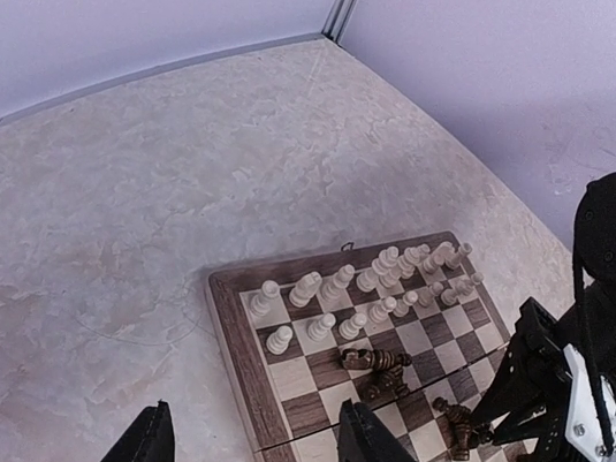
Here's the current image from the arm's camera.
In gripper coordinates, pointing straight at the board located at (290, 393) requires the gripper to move down.
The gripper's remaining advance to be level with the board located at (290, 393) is 13.2 centimetres.
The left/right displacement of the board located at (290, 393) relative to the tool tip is 2.9 centimetres to the right.
